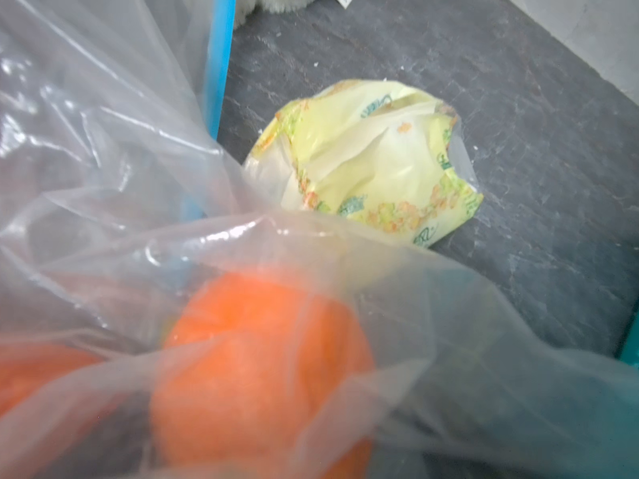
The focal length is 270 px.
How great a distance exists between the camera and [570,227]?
214mm

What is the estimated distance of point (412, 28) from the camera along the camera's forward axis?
0.252 meters

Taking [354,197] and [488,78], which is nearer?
[354,197]

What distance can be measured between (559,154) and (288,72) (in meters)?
0.230

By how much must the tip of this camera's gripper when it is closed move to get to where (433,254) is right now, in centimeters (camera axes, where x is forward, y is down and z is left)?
(7.8, -4.2, -7.7)

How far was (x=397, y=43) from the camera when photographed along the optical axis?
0.786 feet

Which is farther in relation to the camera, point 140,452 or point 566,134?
point 566,134

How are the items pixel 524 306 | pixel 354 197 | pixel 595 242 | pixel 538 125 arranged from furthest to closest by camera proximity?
pixel 538 125
pixel 595 242
pixel 524 306
pixel 354 197

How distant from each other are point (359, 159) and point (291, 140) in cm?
3.5

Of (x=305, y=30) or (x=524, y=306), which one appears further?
(x=305, y=30)

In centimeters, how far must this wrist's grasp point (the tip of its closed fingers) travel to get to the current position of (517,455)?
13.6

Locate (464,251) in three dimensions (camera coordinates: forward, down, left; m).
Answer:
(0.183, 0.007, -0.092)

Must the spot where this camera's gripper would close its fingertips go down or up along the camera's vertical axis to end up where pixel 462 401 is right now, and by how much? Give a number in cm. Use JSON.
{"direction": "down", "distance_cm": 3.2}

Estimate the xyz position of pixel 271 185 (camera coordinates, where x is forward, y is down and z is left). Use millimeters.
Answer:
(136, -26, 25)

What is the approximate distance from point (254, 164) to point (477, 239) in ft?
0.500

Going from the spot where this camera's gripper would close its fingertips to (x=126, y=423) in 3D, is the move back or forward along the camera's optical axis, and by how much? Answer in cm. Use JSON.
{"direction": "back", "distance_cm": 2.5}

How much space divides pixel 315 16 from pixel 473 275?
0.224m

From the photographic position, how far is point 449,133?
15.4 centimetres

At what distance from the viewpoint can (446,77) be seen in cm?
23.9

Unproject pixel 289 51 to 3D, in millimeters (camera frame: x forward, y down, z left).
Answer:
(205, -134, 24)

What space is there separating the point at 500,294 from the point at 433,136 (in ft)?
0.340

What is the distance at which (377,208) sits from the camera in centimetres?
13.0

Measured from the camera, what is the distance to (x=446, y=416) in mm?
79

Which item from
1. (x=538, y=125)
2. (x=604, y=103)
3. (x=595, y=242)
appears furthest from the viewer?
(x=604, y=103)

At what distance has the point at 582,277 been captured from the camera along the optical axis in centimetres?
20.0

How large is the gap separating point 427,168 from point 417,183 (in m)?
0.010

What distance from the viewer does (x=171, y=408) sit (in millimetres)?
74
